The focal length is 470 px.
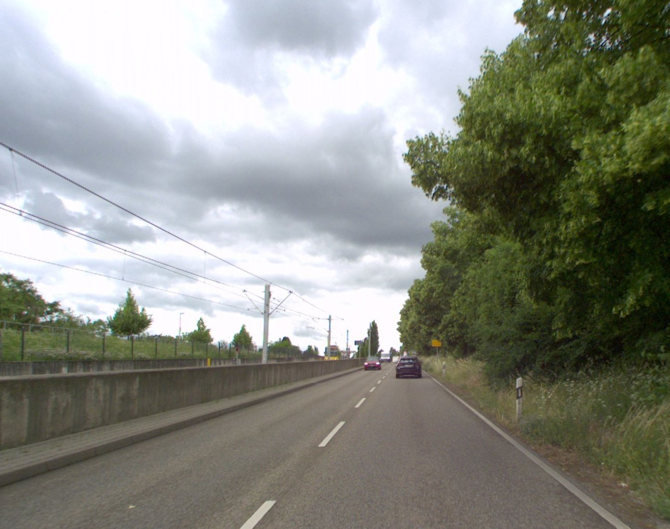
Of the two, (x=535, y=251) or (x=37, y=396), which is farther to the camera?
(x=37, y=396)

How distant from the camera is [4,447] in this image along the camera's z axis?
7.26 meters

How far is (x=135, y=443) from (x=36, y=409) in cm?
160

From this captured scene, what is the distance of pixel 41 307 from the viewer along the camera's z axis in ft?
197

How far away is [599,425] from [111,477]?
286 inches

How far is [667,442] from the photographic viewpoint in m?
5.46

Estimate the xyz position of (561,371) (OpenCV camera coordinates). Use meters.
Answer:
(6.95, 3.16, 13.30)

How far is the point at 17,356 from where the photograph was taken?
19949 millimetres

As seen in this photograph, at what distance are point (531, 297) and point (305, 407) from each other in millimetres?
8182

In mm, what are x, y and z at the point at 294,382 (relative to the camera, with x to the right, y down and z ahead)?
(-1978, 5949, 23711)

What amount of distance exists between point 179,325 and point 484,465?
44.3 metres

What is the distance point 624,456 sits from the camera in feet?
16.8

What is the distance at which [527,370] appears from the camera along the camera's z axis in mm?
14737

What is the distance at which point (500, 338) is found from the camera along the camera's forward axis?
14.7 metres

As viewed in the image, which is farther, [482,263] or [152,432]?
[482,263]

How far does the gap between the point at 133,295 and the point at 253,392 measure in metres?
29.6

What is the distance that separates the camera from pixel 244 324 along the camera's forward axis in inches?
2812

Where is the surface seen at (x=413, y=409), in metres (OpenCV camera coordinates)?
(2.25, 4.01, 12.72)

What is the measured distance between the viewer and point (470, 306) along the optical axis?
19.0m

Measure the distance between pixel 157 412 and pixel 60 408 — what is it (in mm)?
3172

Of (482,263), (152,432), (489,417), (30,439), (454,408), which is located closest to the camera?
(30,439)

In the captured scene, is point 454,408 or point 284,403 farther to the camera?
point 284,403

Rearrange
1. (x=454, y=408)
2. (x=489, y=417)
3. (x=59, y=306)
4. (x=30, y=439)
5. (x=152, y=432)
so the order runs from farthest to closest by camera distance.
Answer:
(x=59, y=306) → (x=454, y=408) → (x=489, y=417) → (x=152, y=432) → (x=30, y=439)
